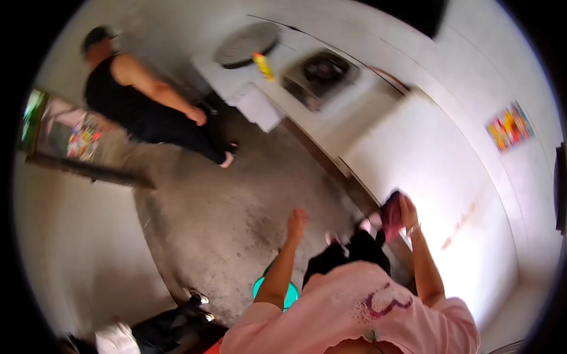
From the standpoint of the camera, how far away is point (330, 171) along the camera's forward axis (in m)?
1.474

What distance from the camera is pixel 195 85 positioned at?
4.511ft

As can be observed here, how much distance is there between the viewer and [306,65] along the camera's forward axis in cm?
84.4

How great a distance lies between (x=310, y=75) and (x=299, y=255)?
4.235 feet

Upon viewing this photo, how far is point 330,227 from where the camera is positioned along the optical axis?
1.372m

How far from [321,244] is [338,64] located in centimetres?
124.3

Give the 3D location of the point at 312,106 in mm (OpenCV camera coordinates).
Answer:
(112, -426, 879)

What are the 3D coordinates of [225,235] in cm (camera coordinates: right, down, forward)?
(-62.5, 45.2, 161.8)

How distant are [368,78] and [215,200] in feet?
5.376

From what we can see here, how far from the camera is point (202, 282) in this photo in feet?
5.104

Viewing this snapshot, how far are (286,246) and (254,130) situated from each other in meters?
1.403

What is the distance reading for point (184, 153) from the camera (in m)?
1.598

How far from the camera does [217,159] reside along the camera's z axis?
5.461ft

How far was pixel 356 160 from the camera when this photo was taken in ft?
2.206

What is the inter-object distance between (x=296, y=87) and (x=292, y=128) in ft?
2.371

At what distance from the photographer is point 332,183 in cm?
143.9

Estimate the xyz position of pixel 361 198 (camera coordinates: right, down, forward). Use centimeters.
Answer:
(53.9, 8.1, 132.5)

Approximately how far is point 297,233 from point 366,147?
16.29 inches
